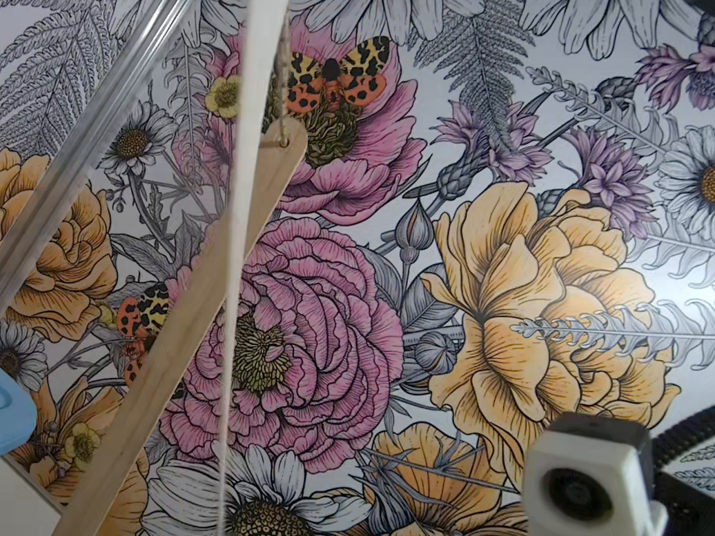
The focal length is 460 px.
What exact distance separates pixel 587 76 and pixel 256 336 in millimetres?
518

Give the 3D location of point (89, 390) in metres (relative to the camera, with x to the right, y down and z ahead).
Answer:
(-0.389, 0.167, 0.597)

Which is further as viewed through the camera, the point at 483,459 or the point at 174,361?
the point at 483,459

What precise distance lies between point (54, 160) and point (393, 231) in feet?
1.598

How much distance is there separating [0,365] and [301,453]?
1.547 ft

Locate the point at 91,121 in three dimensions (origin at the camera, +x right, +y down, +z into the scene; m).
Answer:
(-0.380, -0.202, 0.609)

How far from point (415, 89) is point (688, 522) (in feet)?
1.788

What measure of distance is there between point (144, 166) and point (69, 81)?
14.2cm

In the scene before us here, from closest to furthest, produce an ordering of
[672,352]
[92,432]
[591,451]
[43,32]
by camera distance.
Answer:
[591,451] < [43,32] < [92,432] < [672,352]

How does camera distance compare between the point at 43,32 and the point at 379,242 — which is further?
the point at 379,242

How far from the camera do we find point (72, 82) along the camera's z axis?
55.7cm

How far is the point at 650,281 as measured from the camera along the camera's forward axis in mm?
686

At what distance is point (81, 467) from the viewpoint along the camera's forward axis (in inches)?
22.99

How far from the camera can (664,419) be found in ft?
2.207

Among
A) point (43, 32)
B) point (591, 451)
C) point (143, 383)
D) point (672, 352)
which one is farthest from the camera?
point (672, 352)

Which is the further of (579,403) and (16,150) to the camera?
(579,403)

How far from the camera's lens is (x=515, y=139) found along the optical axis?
688 mm

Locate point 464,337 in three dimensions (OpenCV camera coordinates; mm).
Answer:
(126, 86, 658)

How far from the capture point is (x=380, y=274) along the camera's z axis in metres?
0.655

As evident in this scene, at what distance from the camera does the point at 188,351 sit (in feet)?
0.994

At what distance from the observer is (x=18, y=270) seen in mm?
587

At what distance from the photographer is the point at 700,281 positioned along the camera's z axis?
0.692 m

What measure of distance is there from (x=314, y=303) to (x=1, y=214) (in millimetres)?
450
